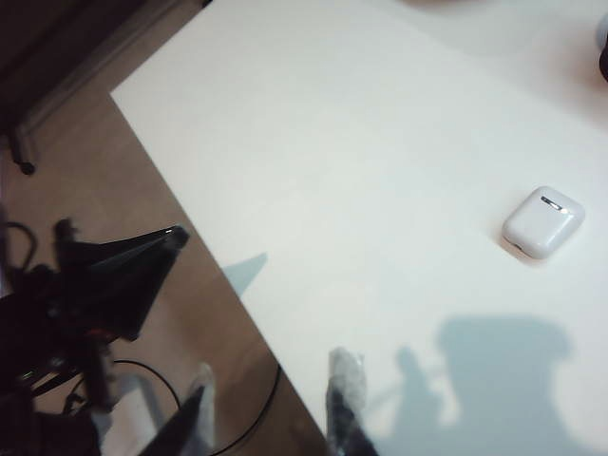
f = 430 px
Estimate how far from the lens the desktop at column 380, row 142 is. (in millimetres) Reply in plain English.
462 mm, roughly.

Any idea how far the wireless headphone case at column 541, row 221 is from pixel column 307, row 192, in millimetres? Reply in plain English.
Looks like 230 mm.

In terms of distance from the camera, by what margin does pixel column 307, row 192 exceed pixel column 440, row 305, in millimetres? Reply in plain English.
Approximately 110 mm.

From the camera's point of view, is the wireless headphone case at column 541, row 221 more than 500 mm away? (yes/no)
No

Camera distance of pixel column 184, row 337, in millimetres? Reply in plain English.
That's 1414 mm.

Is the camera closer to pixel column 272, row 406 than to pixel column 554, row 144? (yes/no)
No

